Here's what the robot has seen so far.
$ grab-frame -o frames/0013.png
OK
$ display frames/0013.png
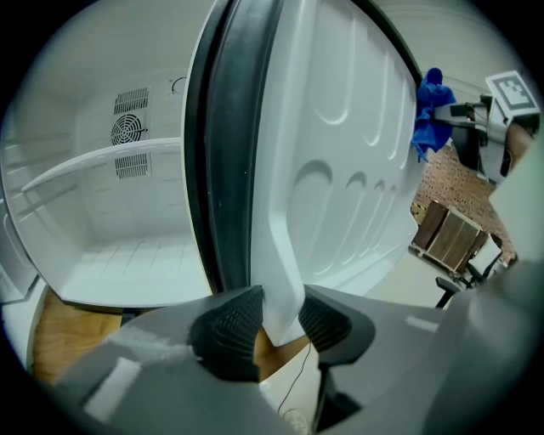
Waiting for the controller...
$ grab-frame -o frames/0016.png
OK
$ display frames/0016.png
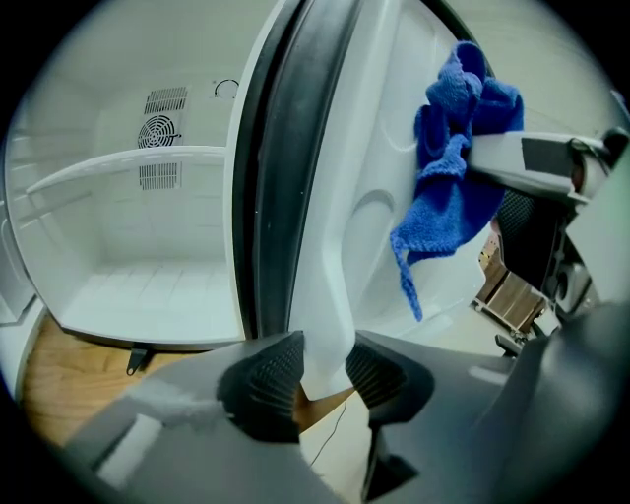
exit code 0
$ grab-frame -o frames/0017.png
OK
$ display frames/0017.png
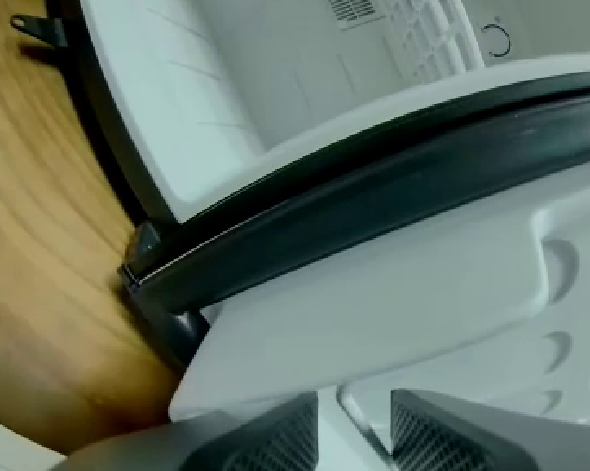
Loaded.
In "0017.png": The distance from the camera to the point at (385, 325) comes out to 5.6 cm.
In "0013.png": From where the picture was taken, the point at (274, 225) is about 8.7 cm away.
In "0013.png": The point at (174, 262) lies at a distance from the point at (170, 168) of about 20.6 cm.
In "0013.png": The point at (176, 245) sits 24.6 cm from the camera.
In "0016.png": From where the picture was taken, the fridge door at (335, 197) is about 6.3 cm away.
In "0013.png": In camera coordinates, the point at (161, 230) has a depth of 27.2 cm.
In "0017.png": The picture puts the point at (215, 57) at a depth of 28.2 cm.
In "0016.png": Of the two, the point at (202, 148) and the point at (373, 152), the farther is the point at (202, 148).
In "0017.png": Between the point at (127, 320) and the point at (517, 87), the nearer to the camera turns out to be the point at (517, 87).
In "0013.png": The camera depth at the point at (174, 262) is 20.7 cm.
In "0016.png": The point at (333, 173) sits 7.0 cm from the camera.
